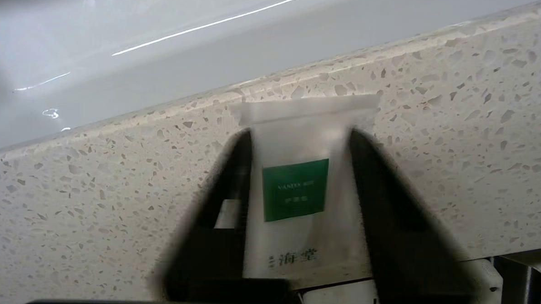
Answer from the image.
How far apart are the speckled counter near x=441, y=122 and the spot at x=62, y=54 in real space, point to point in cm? ~28 centimetres
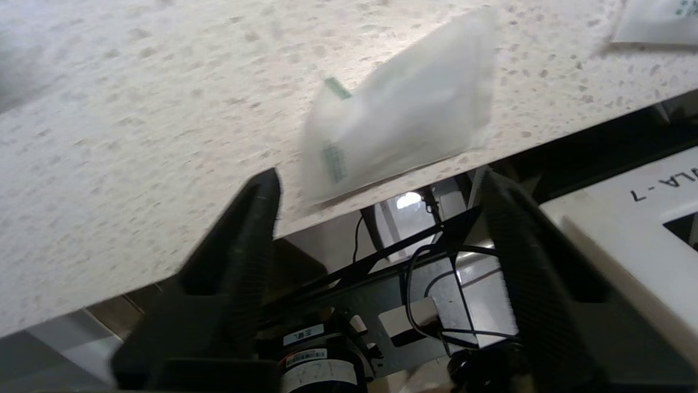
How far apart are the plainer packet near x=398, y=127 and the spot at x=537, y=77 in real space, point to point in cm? ~7 centimetres
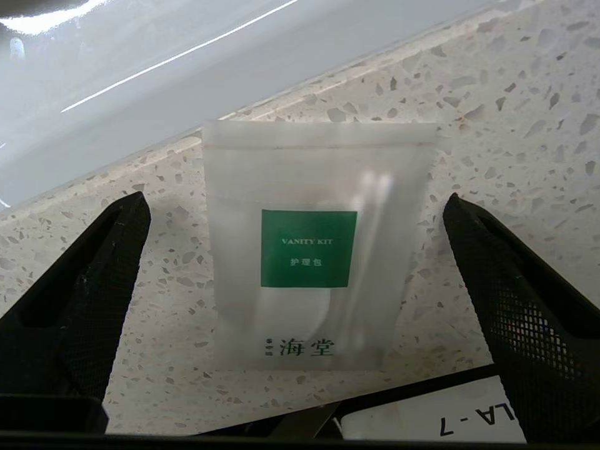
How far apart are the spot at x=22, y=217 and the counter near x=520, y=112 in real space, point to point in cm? ~16 centimetres
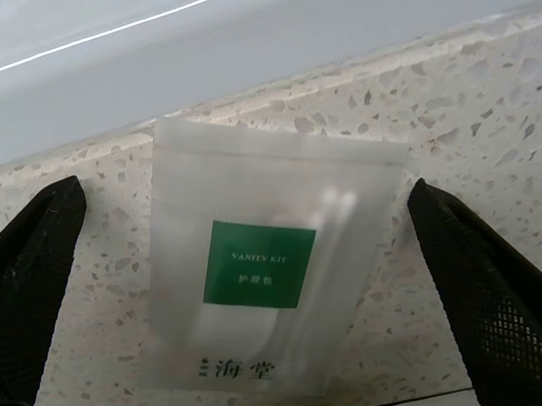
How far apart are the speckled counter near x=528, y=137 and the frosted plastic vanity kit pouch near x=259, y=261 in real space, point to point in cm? ~8 centimetres
